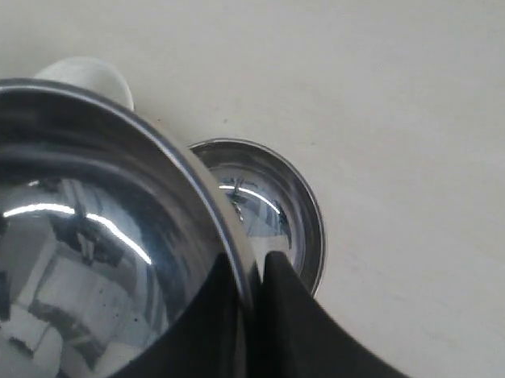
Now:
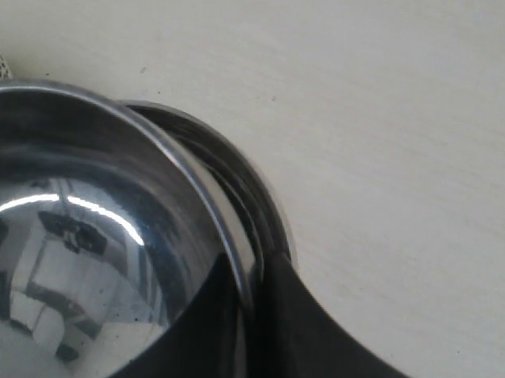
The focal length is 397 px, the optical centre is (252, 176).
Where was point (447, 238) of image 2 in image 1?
[424, 238]
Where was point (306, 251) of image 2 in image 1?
[331, 244]
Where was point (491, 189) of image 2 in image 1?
[453, 208]
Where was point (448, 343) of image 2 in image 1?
[423, 307]
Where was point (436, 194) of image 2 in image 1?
[418, 210]
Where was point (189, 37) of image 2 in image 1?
[260, 101]
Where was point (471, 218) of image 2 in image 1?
[440, 226]
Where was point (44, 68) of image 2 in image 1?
[159, 115]
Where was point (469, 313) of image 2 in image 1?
[437, 287]
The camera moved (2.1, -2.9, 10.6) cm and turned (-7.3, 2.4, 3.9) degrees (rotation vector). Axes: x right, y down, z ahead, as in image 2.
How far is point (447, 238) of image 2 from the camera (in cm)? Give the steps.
In image 1: (424, 238)
Lens distortion: small
Corrected for the turn = (424, 238) rotated by (7.3, -2.4, -3.9) degrees = (405, 175)
Disparity in y = 175 - 238 = -63 px
Pixels from centre = 175 - 176 = -1 px
Depth = (focal length · move down - pixels from centre · move ahead) / disparity = (397 · (-2.9) - (-1) · 10.6) / (-63) = (-1151.3 - (-10.6)) / (-63) = -1140.7 / (-63) = 18.1 cm
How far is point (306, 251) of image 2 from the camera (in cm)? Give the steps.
In image 1: (331, 244)
Lens distortion: small
Corrected for the turn = (331, 244) rotated by (7.3, -2.4, -3.9) degrees = (316, 188)
Disparity in y = 188 - 251 = -63 px
Pixels from centre = 188 - 176 = 12 px
Depth = (focal length · move down - pixels from centre · move ahead) / disparity = (397 · (-2.9) - 12 · 10.6) / (-63) = (-1151.3 - 127.2) / (-63) = -1278.5 / (-63) = 20.3 cm
